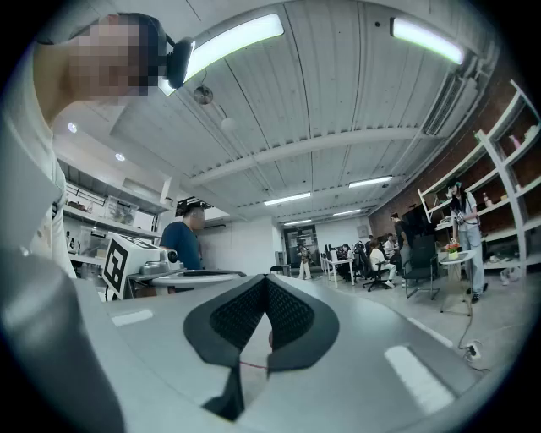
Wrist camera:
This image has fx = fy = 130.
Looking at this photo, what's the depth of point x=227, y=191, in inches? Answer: Depth: 138.5in.
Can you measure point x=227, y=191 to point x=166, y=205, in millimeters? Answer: Just about 1936mm.
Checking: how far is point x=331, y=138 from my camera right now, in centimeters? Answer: 185.0cm or so.
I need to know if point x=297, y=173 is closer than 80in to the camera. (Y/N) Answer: N.
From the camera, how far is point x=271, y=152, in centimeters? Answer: It's roughly 214.5cm from the lens.
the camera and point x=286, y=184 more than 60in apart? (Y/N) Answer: Y.
